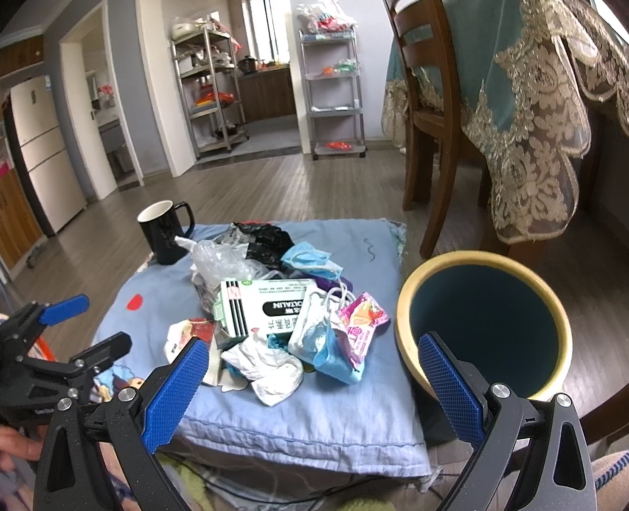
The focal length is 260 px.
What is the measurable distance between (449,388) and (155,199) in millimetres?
1988

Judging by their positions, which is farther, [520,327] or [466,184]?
[466,184]

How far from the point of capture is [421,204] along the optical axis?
1033mm

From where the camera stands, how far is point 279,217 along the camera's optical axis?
3.540 feet

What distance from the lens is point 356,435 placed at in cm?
21.1

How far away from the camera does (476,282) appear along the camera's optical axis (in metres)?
0.364

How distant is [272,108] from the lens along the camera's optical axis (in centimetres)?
318.6

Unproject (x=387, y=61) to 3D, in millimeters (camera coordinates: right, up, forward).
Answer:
(471, 1272, 1311)

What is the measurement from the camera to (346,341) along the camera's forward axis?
0.234 meters

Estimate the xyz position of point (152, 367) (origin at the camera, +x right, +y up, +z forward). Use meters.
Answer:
(-0.231, -0.156, 0.293)

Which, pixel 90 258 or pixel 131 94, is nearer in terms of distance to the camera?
pixel 90 258

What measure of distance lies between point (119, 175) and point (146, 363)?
3.771m

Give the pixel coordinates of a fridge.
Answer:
(43, 153)

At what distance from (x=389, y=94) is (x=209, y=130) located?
2.220m

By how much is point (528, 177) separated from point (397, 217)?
0.698 m

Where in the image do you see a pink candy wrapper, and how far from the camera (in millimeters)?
(363, 324), 277 millimeters

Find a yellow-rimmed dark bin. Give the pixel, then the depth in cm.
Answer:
(403, 306), 30.2 cm

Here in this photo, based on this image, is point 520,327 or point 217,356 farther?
point 520,327

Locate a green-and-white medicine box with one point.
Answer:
(268, 309)

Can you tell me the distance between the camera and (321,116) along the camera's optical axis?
1454 millimetres

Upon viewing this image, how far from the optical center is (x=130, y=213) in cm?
150.6

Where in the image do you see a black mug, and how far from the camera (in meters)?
(163, 233), 0.448 meters
